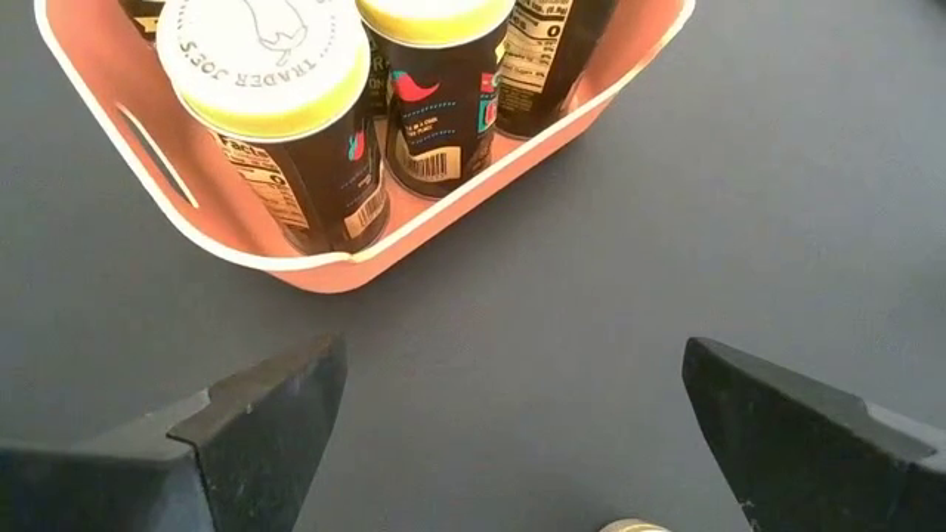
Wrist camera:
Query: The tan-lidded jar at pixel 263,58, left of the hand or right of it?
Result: That's left.
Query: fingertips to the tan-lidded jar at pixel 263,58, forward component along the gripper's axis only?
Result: 2.8 cm ahead.
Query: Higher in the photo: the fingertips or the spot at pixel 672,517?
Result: The fingertips are higher in the photo.
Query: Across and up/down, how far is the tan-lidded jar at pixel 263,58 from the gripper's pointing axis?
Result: The gripper should go 6.1 cm left and 6.3 cm up.
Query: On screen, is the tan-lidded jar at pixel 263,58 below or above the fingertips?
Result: In the 2D image, the tan-lidded jar at pixel 263,58 is above the fingertips.
